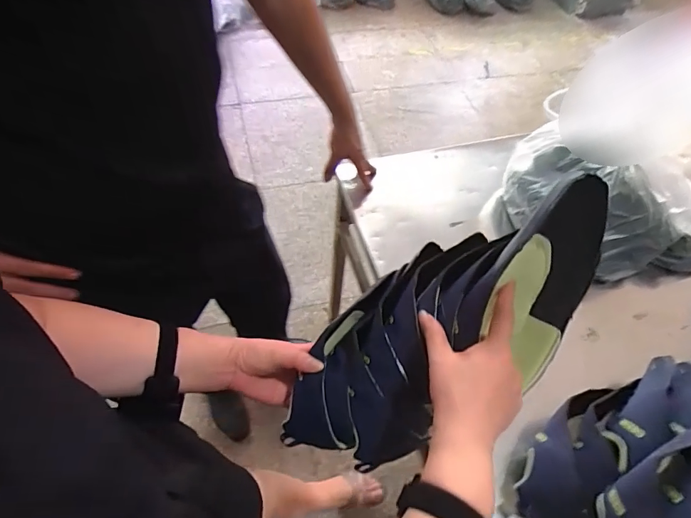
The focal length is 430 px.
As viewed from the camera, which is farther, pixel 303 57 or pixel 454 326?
pixel 303 57

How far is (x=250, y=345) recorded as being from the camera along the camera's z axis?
521 millimetres

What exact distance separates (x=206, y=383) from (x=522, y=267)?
0.375 meters

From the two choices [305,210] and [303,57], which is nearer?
[303,57]

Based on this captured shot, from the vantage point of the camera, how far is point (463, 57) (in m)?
2.395

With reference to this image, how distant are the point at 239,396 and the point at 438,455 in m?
1.119

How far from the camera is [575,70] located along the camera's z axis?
225.0 cm

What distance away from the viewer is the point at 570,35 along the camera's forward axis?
7.868ft

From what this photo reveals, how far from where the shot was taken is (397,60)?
2.447 metres

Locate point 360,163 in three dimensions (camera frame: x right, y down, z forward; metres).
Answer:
(0.031, -0.196, 0.875)

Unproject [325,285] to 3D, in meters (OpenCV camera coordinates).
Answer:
(-0.075, 0.102, 1.634)

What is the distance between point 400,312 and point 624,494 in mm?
314

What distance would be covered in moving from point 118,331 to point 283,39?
52.0 centimetres

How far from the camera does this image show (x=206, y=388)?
1.648 ft

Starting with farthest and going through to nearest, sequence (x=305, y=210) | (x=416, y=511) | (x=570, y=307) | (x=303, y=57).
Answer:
(x=305, y=210), (x=303, y=57), (x=570, y=307), (x=416, y=511)

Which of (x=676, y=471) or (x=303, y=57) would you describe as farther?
(x=303, y=57)

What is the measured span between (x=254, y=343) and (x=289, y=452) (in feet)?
3.065

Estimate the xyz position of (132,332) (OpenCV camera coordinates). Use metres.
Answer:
(-0.235, 0.082, 0.474)

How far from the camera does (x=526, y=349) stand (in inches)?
17.70

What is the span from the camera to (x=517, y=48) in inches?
92.76

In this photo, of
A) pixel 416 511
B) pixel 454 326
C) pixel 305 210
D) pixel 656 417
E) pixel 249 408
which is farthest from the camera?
pixel 305 210

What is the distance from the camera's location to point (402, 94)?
2.255 m

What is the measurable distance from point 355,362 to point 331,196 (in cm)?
146.8
